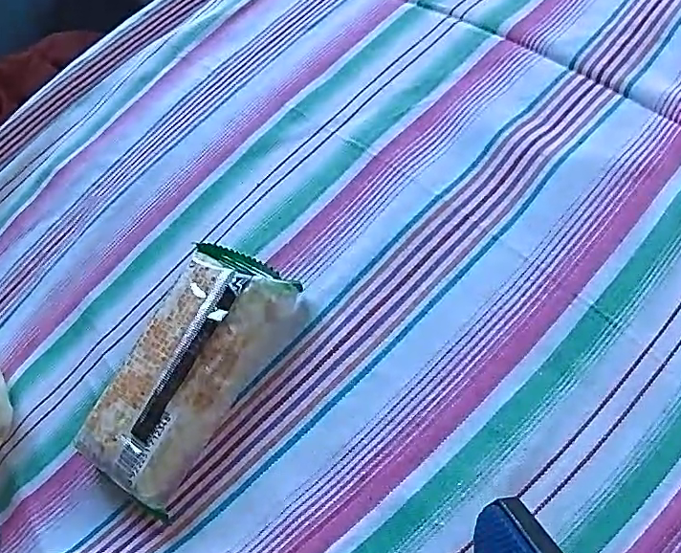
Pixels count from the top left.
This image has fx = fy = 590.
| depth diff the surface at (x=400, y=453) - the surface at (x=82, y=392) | -2.4 inches |
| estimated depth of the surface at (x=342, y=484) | 7.5 inches |
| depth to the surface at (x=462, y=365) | 7.8 inches |
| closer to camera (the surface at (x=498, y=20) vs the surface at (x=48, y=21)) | the surface at (x=498, y=20) |
